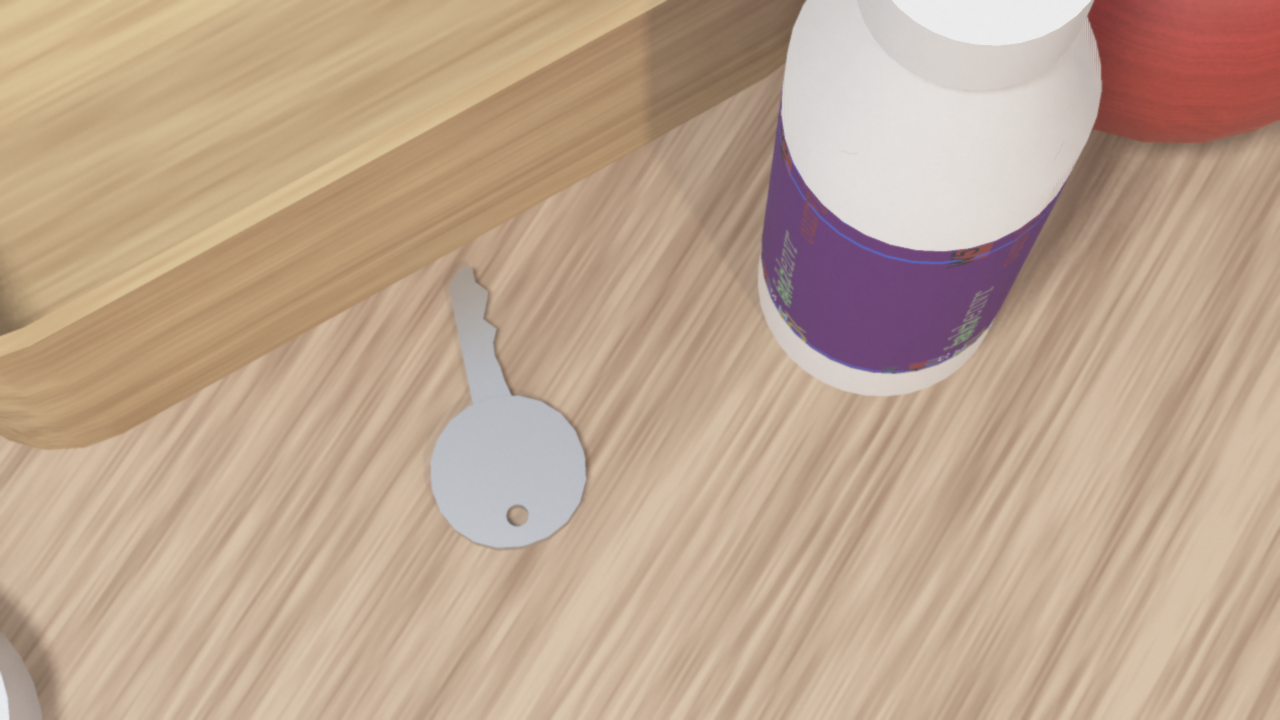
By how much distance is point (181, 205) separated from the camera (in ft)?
1.225

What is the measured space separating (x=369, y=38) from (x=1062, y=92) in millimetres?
161

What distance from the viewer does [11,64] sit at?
1.253 ft

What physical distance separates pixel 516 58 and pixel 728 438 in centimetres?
8.3

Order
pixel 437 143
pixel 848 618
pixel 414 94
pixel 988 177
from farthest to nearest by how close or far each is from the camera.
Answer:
pixel 414 94
pixel 848 618
pixel 437 143
pixel 988 177

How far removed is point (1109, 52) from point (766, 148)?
0.074 meters

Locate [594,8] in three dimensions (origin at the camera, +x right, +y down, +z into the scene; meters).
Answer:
(-0.009, -0.067, 0.384)

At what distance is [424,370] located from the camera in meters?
0.367

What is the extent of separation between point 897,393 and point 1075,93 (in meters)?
0.104

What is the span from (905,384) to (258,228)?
117mm

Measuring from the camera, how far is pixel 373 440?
36.3 centimetres

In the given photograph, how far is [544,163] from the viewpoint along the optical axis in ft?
1.181

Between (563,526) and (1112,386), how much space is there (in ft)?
0.336

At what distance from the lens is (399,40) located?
38.2 centimetres

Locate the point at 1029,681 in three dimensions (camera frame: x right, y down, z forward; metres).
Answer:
(0.068, 0.056, 0.350)

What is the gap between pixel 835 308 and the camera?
32.6 cm

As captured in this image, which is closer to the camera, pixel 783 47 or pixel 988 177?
pixel 988 177

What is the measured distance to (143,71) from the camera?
0.381 meters

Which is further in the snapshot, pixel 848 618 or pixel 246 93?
pixel 246 93

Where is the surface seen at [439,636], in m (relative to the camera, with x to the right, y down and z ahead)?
(-0.035, 0.048, 0.353)

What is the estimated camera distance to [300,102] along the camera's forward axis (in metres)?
0.379

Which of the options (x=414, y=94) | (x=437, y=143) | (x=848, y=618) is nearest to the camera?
(x=437, y=143)
